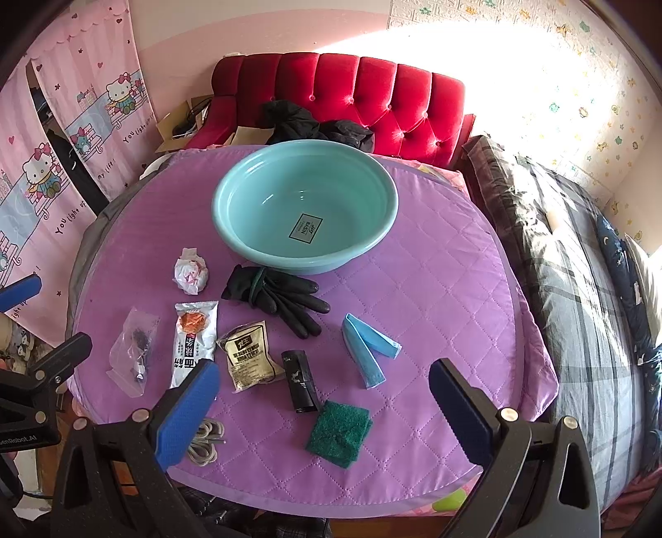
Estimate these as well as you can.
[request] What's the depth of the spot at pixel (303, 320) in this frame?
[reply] 33.1 centimeters
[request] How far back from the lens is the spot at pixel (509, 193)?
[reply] 83.7 centimeters
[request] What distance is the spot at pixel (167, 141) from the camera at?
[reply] 97.4 centimeters
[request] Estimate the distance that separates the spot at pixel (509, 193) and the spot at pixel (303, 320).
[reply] 106.7 centimeters
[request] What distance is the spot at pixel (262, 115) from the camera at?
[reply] 98.9 centimeters
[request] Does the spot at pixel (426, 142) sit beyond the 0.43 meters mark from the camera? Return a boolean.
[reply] true
